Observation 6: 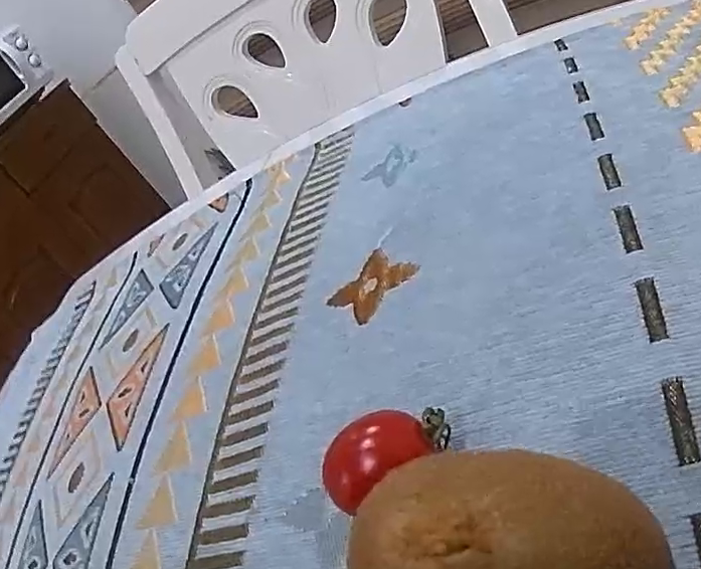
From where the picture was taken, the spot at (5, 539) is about 33 centimeters away.
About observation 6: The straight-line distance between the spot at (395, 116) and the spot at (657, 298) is 25 centimeters.
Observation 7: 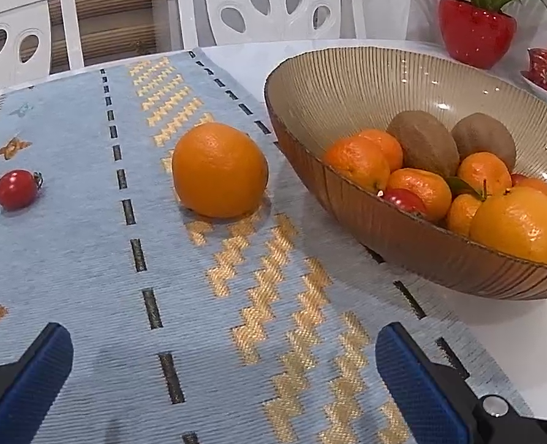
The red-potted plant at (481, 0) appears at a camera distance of 51 centimeters.
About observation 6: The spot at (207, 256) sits 39 centimeters from the camera.
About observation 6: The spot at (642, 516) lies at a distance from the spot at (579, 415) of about 6 centimeters.
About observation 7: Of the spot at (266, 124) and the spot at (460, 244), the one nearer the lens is the spot at (460, 244).
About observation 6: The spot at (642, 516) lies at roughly 9 centimeters from the camera.
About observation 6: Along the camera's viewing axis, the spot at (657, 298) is 16 centimeters out.
